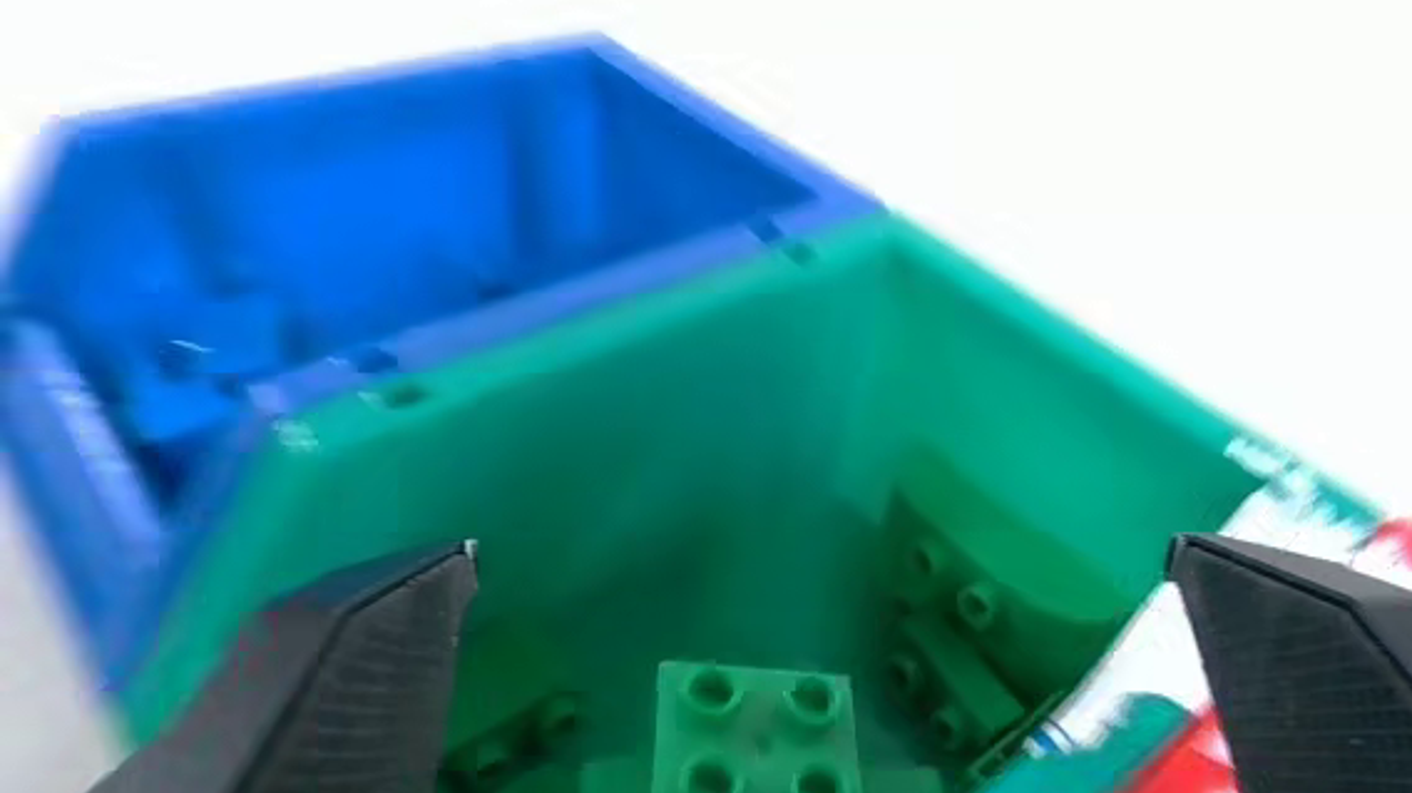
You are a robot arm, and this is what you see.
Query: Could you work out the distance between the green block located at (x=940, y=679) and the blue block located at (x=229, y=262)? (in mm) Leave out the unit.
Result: 195
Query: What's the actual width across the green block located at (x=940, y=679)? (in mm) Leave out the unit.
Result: 17
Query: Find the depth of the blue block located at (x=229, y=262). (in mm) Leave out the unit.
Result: 237
